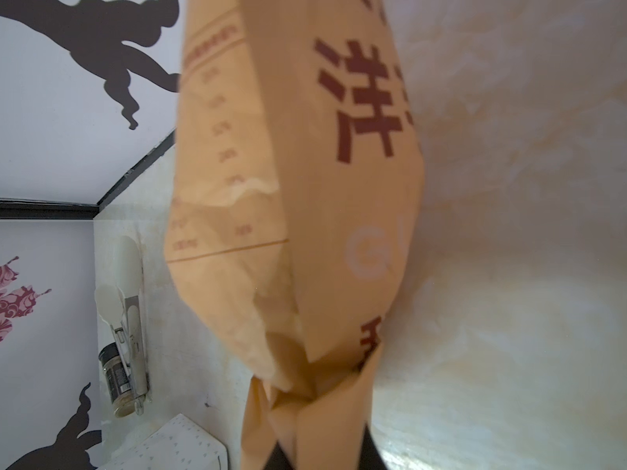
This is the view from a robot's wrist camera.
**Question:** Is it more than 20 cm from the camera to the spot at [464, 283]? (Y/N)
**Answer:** N.

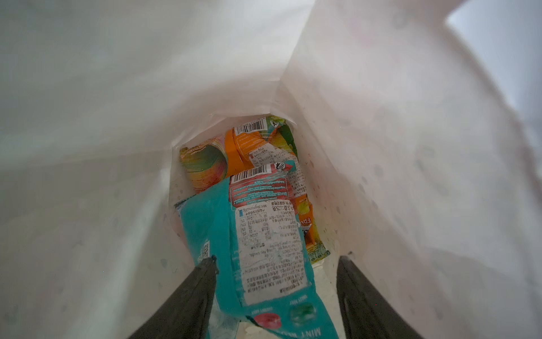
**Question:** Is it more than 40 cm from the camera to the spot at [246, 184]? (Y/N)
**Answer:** N.

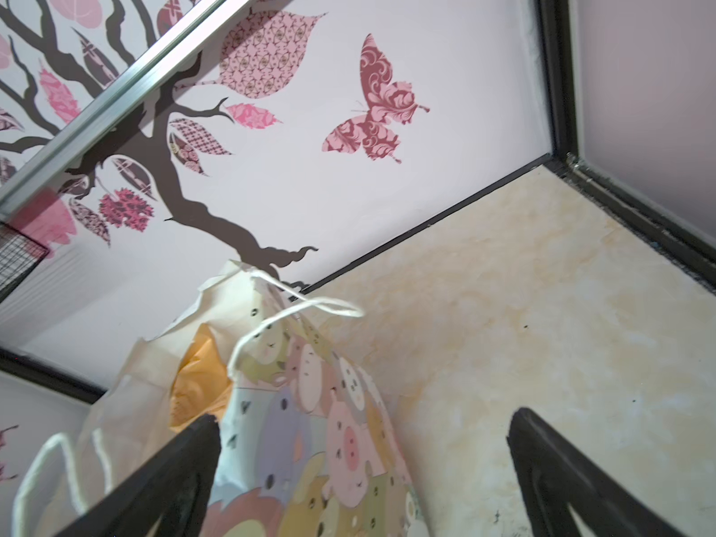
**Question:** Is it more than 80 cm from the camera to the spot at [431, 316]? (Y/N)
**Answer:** N.

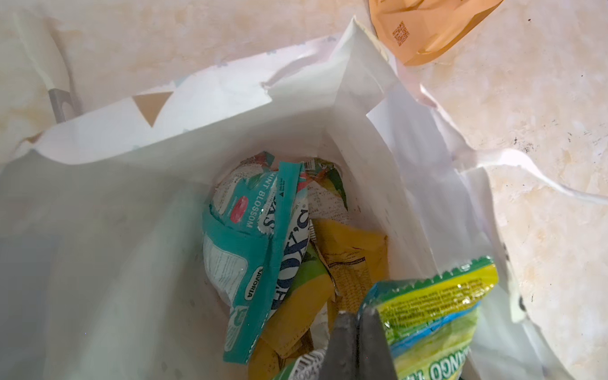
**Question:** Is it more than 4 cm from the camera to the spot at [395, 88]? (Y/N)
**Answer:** Y.

